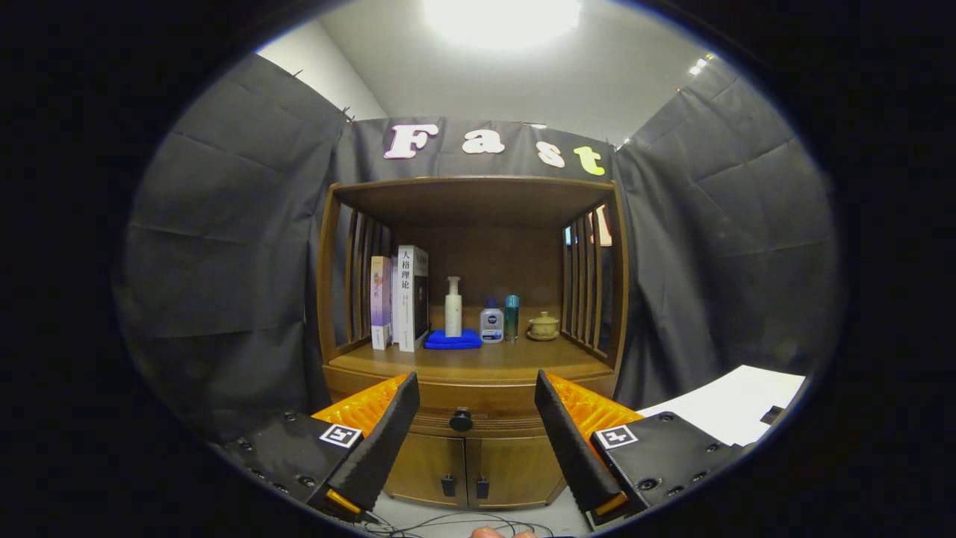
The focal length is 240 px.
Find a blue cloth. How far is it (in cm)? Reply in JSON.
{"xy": [469, 341], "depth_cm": 55.9}
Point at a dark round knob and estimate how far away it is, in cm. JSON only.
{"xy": [459, 423], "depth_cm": 33.4}
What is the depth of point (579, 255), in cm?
60.2
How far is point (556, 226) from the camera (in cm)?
70.2
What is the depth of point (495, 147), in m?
1.429
